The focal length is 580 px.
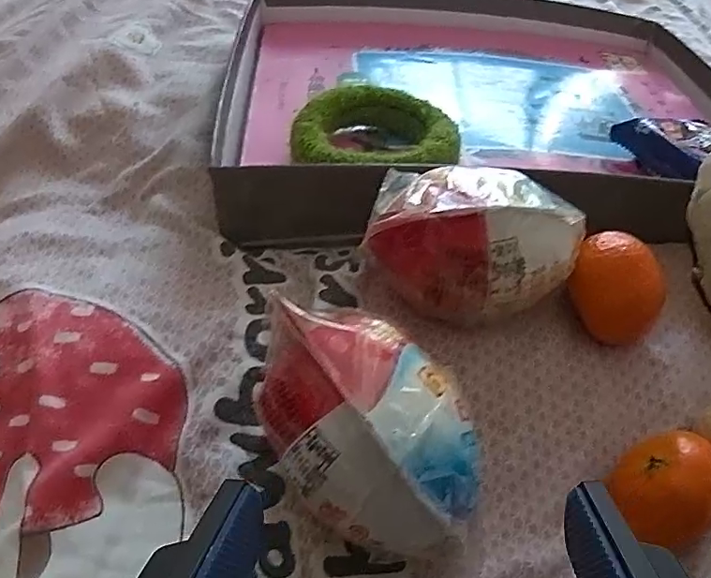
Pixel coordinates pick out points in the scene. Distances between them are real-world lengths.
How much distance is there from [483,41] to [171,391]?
0.317 m

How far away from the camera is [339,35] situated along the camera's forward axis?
0.358m

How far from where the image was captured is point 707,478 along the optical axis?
5.48 inches

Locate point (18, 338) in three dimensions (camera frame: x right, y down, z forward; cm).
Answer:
(-11.6, 1.4, 17.3)

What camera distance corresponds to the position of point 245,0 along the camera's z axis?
1.287 ft

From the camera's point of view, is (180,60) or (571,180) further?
(180,60)

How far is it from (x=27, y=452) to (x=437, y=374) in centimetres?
12.5

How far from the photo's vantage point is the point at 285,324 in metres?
0.137

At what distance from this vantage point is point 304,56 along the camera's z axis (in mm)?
334

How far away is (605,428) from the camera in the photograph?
6.85 inches

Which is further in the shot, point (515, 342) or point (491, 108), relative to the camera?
point (491, 108)

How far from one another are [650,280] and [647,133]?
0.115m

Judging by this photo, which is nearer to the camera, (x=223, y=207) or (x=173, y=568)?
(x=173, y=568)

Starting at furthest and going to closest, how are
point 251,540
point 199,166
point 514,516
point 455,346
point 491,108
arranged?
point 491,108
point 199,166
point 455,346
point 514,516
point 251,540

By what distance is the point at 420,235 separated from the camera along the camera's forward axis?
0.167 m

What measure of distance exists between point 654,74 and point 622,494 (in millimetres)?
338

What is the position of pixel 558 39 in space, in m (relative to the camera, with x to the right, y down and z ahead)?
(0.146, -0.189, 0.385)

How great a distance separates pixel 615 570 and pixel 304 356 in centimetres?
8.1

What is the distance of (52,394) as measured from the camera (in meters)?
0.161

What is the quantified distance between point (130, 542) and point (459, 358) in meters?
0.117

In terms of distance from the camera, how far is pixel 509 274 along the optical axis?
0.171 m

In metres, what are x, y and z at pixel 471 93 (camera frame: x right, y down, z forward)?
(0.063, -0.112, 0.311)

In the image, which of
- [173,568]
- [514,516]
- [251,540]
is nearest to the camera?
[173,568]
